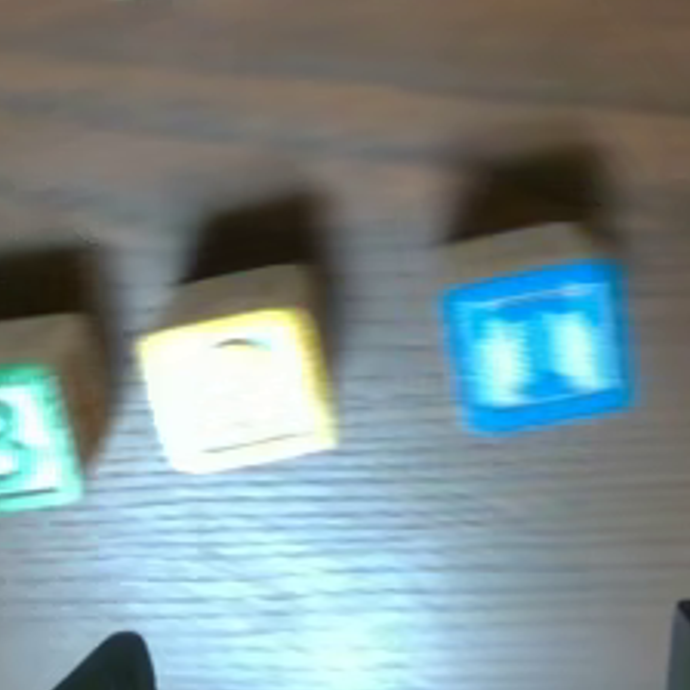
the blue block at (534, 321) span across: 0.033 m.
